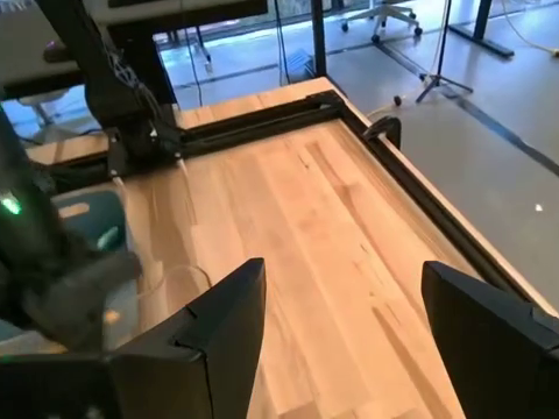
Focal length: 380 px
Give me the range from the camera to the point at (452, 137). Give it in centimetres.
approximately 207.3 centimetres
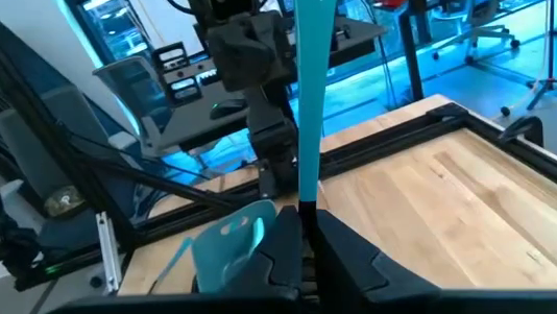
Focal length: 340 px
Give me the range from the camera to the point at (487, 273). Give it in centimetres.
approximately 39.0 centimetres
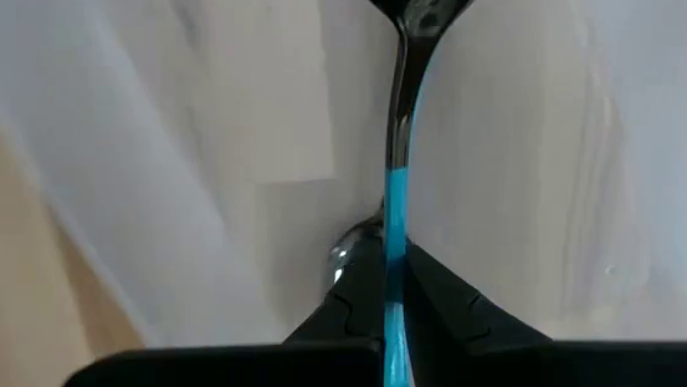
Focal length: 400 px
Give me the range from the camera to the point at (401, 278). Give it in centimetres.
approximately 9.0 centimetres
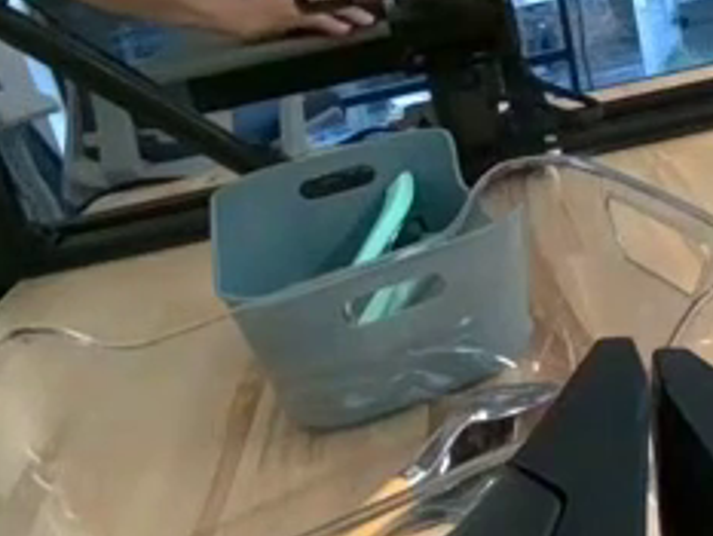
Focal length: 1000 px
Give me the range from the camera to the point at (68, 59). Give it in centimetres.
approximately 73.9 centimetres
